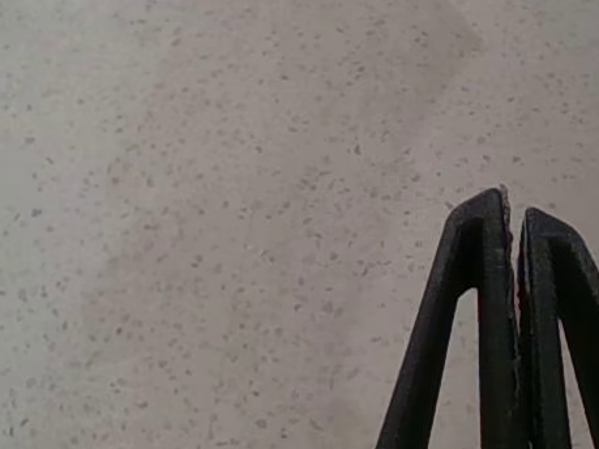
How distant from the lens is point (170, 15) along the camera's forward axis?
0.438 meters

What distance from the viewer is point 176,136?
1.293 ft

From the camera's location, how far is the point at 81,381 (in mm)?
335

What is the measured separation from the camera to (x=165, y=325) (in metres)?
0.343

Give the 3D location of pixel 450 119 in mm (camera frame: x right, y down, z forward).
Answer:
(70, -48, 383)

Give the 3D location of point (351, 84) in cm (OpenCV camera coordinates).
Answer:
(2.6, -6.5, 40.1)

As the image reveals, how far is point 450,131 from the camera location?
38.0cm

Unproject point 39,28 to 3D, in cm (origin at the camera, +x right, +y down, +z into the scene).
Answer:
(-12.4, -9.6, 44.1)

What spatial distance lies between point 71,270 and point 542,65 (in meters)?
0.231

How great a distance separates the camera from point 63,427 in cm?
32.6

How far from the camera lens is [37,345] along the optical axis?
34.6cm

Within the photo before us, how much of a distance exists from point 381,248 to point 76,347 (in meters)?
0.126

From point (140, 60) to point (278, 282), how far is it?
143 mm

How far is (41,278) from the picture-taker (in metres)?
0.362

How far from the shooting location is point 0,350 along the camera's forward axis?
0.348 meters
